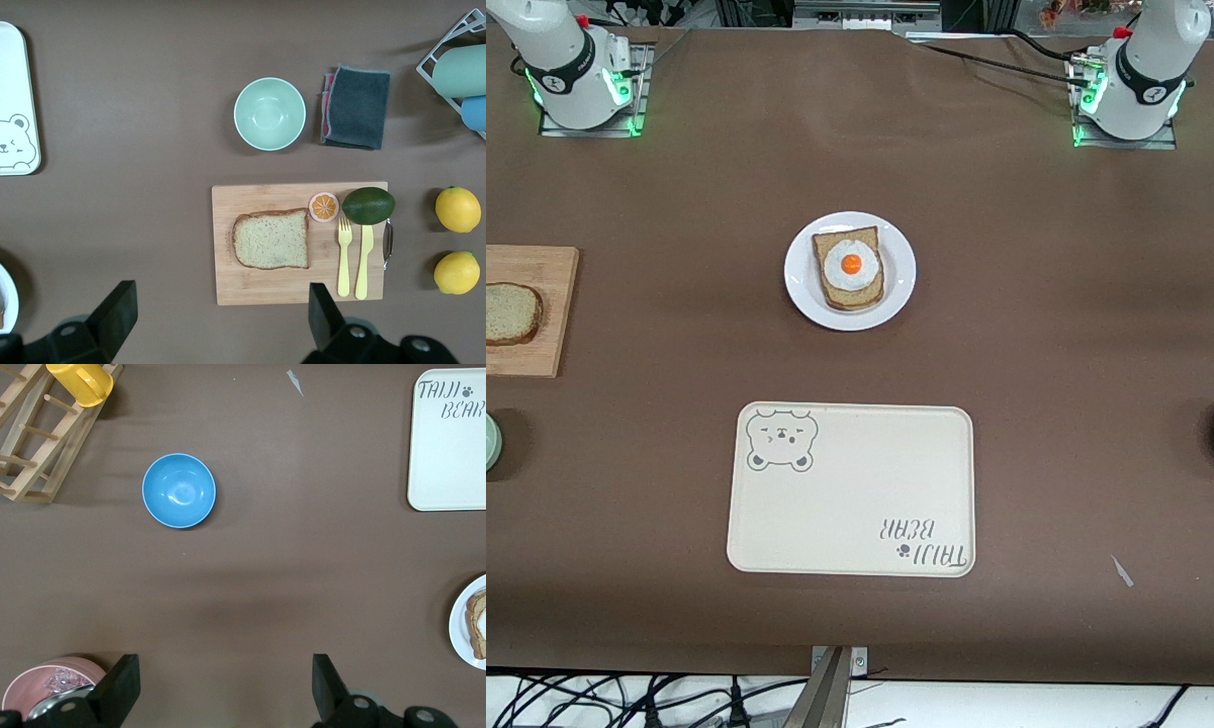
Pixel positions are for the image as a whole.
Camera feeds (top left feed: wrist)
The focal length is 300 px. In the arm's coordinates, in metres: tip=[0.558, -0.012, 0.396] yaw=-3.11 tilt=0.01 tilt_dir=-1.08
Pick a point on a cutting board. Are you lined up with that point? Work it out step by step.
Cutting board: pixel (258, 284)
Going straight down, the gripper lands at: (238, 192)
Gap right in the picture ≈ 0.037 m
Gap up in the picture ≈ -0.184 m
Picture right, in the arm's axes = (cos(yaw), sin(yaw)) = (cos(-3.11), sin(-3.11)) = (-1.000, -0.032)
Picture up, in the arm's axes = (-sin(yaw), cos(yaw)) = (0.032, -1.000)
Move = gap right × picture right + gap up × picture up = 0.037 × (-1.000, -0.032) + (-0.184) × (0.032, -1.000) = (-0.043, 0.183) m
New position = tip + move = (0.558, -0.012) + (-0.043, 0.183) = (0.515, 0.171) m
Length of the move = √((-0.043)² + 0.183²) = 0.188 m
Lined up (within 0.02 m)? 0.188 ≥ 0.02, so no
